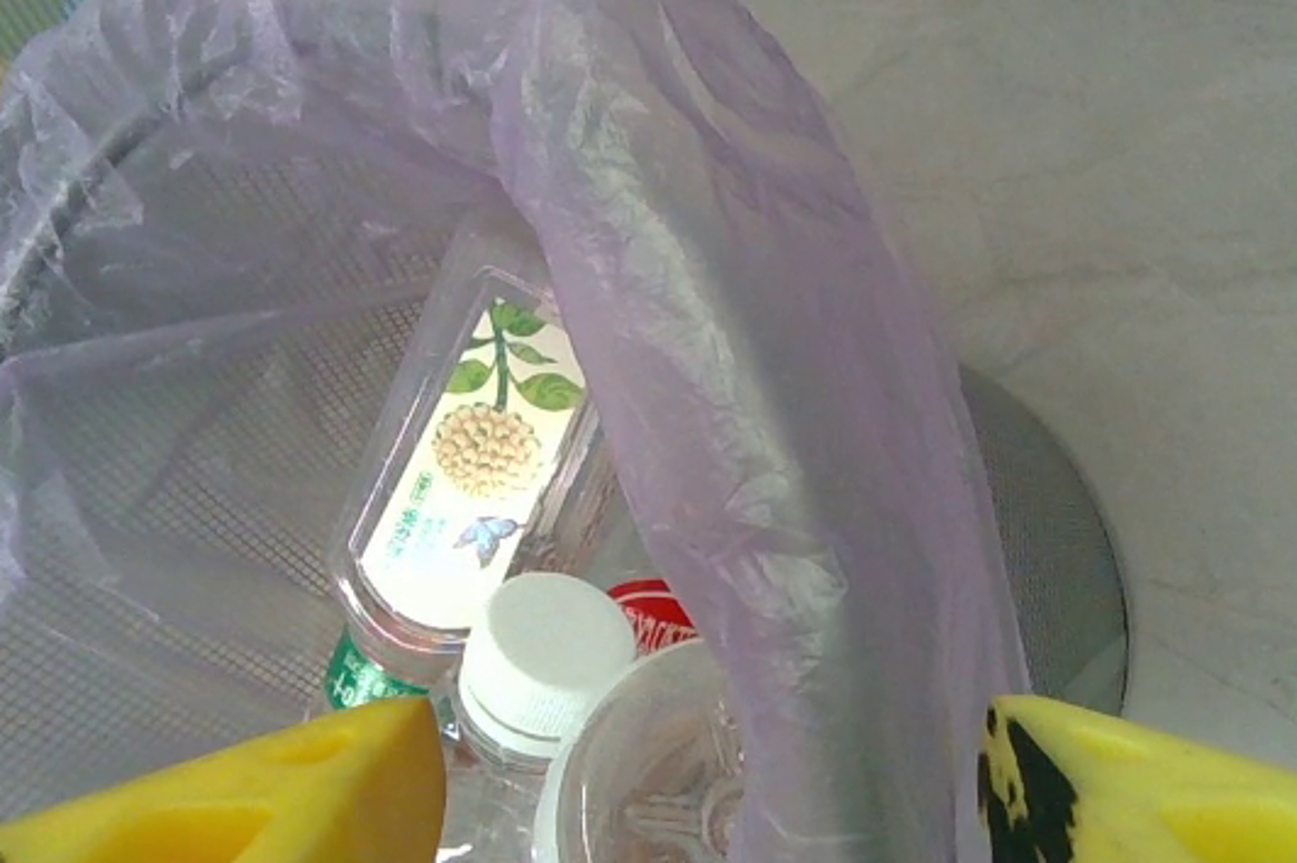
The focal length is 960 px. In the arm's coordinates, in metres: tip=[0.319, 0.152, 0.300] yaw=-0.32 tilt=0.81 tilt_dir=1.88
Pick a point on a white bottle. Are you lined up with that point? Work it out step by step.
White bottle: at (549, 644)
Going straight down, the gripper lands at: (1134, 598)
Error right in the picture: about -0.072 m
Error up in the picture: about 0.001 m
Picture right, in the arm's axes = (cos(yaw), sin(yaw)) = (cos(-0.32), sin(-0.32)) = (0.949, -0.315)
Picture up, in the arm's axes = (-sin(yaw), cos(yaw)) = (0.315, 0.949)
Move = error right * picture right + error up * picture up = -0.072 * (0.949, -0.315) + 0.001 * (0.315, 0.949) = (-0.068, 0.024) m
New position = tip + move = (0.319, 0.152) + (-0.068, 0.024) = (0.251, 0.176) m
Distance to move = sqrt((-0.068)^2 + 0.024^2) = 0.072 m
Lined up (within 0.02 m)? 0.072 >= 0.02, so no
